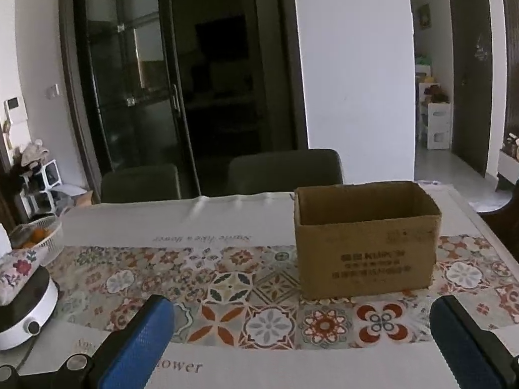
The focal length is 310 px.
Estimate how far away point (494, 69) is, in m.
2.196
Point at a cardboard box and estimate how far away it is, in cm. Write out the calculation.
Position in the image: (368, 239)
Opposite edges: (296, 244), (438, 234)
Size in pixels = √((438 - 296)² + (244 - 234)²) = 142 px
True size ≈ 22.4 cm
Depth = focal length · true size / size in pixels = 310 · 22.4 / 142 = 48.9 cm
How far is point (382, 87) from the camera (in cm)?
148.9
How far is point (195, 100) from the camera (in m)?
1.724
